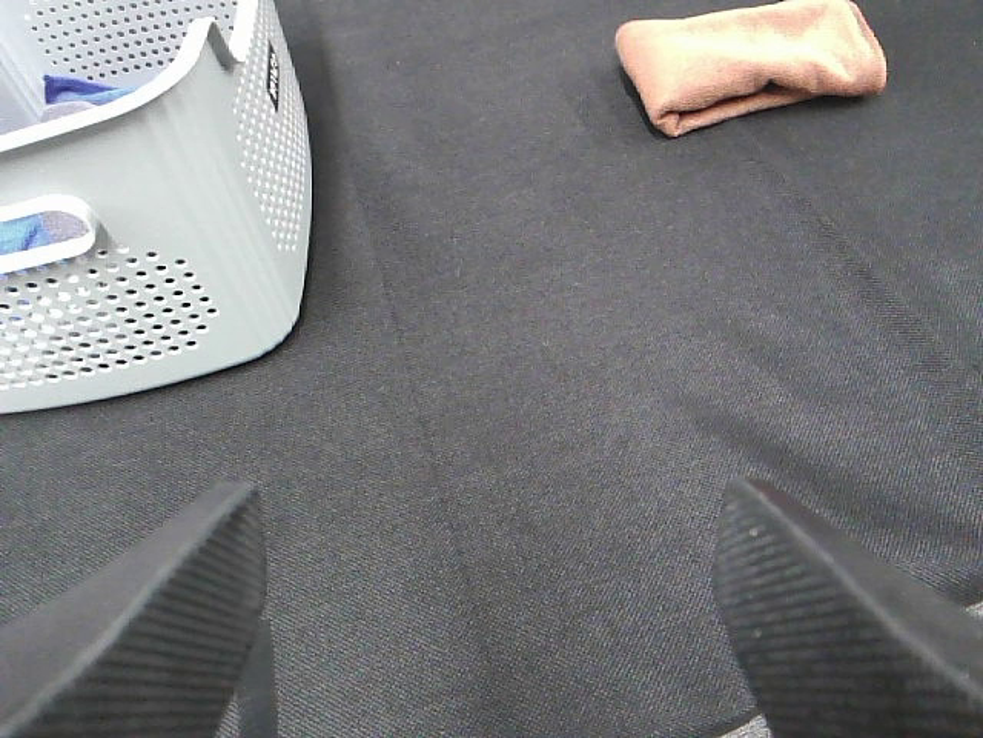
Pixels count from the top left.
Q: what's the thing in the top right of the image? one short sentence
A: It's an orange-pink cloth.
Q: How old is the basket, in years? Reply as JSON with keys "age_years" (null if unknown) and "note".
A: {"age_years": null, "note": "can't tell the basket's age from a photo"}
Q: Along the approach direction, how far is the basket at pixel (140, 229) past the fingertips? No need to be exact.
A: 26 cm
Q: Left or right: which way must the jaws travel to line up with the basket at pixel (140, 229)?
A: left
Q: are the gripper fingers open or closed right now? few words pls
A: open, with a gap between
